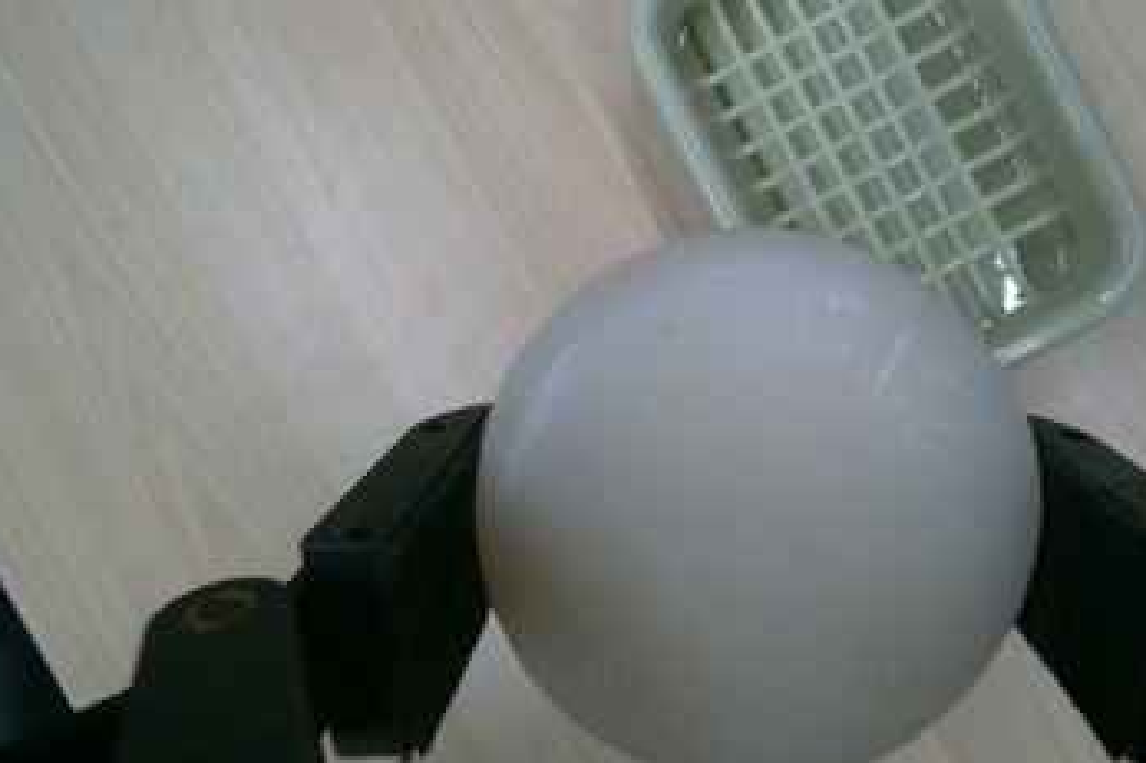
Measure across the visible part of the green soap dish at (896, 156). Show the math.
Physical size: about 9.3 cm
Edge pixels: (695, 183), (1131, 183)
Size in pixels = 1131 - 695 = 436 px
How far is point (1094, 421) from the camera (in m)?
0.188
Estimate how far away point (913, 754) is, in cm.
19.7
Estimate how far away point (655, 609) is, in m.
0.078
